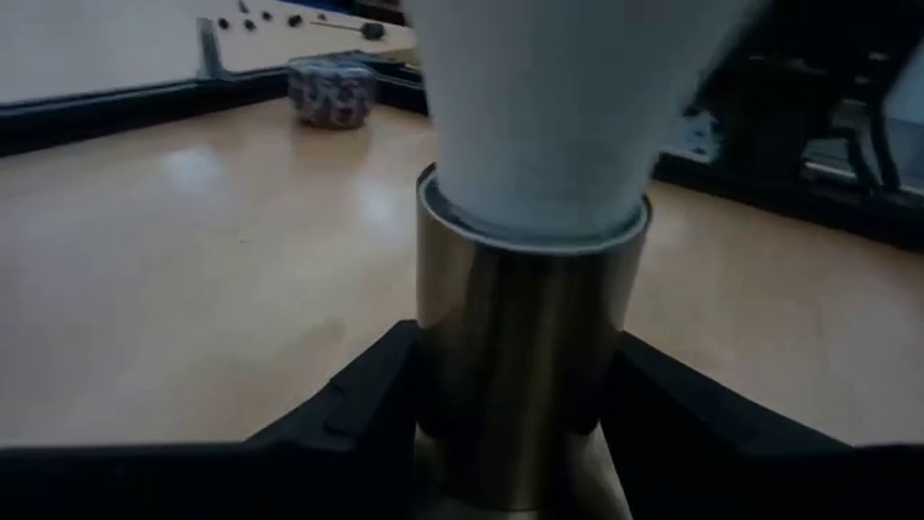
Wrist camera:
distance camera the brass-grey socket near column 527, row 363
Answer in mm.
74
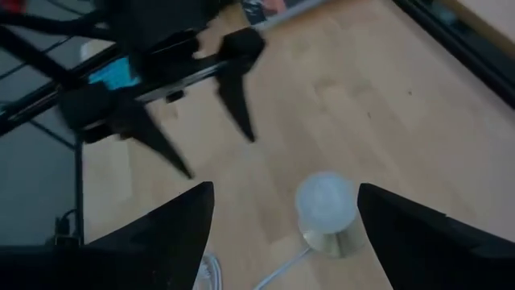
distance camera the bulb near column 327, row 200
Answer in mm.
251
